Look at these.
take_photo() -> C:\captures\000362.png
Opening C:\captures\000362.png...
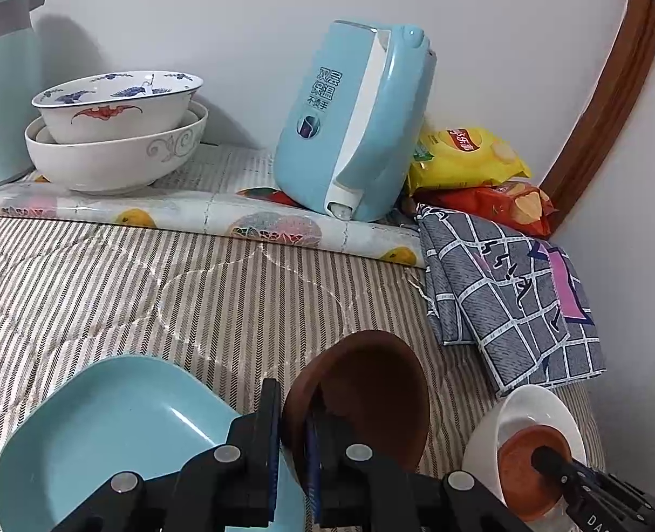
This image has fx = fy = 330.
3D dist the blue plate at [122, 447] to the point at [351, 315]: 0.198 meters
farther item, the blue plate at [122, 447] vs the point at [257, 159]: the point at [257, 159]
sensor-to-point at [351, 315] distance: 0.271 meters
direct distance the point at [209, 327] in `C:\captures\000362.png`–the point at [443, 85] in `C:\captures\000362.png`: 0.430 meters
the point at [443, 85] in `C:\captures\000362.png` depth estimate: 0.399 meters
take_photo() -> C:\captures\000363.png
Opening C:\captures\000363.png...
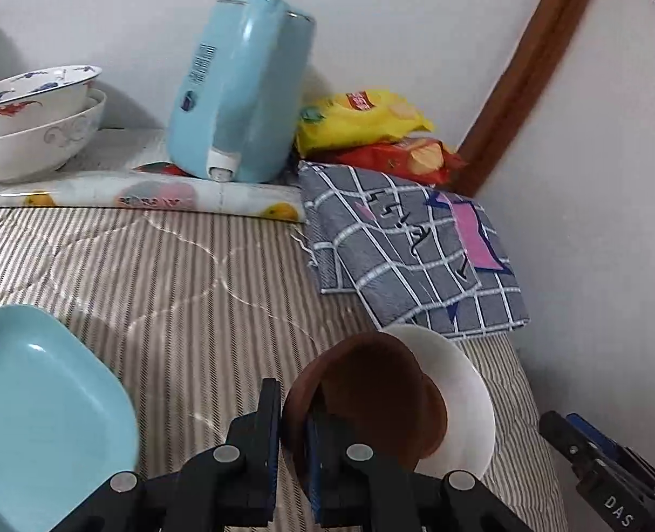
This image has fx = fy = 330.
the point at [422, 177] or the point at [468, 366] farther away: the point at [422, 177]
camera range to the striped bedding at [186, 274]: 0.253 meters
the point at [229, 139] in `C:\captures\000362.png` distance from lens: 0.414 meters
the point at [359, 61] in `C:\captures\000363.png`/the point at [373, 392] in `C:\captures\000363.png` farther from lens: the point at [359, 61] in `C:\captures\000363.png`
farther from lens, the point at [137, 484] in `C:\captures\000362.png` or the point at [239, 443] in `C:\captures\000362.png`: the point at [239, 443] in `C:\captures\000362.png`
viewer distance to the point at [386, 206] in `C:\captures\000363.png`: 0.333 meters
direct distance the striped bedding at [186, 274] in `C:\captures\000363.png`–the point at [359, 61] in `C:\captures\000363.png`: 0.391 meters
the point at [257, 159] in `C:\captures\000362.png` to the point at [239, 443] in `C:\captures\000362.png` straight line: 0.382 meters
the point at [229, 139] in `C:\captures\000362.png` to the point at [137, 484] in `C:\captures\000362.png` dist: 0.432 meters
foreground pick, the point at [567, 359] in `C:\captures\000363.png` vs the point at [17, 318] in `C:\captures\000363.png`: the point at [17, 318] in `C:\captures\000363.png`
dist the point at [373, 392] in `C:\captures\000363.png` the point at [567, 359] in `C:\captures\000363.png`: 0.445 meters
